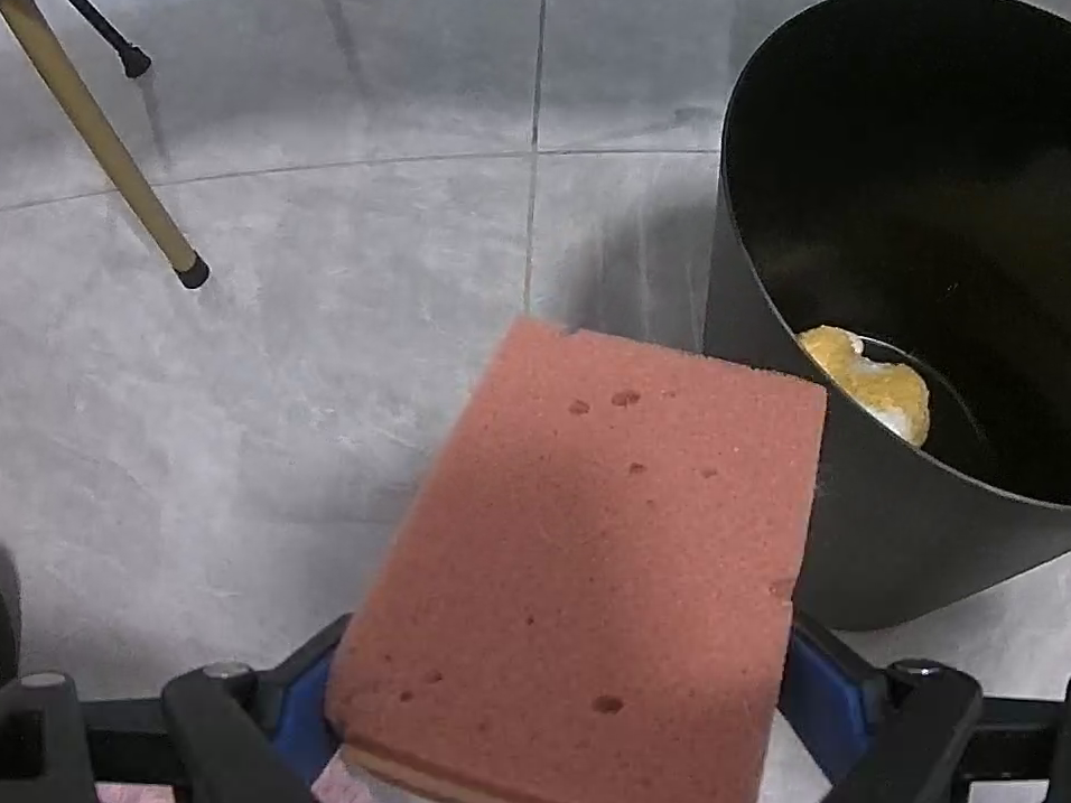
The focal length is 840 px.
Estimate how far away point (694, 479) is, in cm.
14.8
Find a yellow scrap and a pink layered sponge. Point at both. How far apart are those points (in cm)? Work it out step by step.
Yellow scrap: at (871, 375), depth ≈ 43.9 cm
Pink layered sponge: at (592, 572), depth ≈ 13.4 cm
Offset across the image ≈ 16.7 cm
Depth offset = 43.9 - 13.4 = 30.5 cm
Total distance = √(offset across the image² + depth offset²) = √(16.7² + 30.5²) = 34.8 cm
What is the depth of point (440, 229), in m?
0.57
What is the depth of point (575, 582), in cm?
13.3
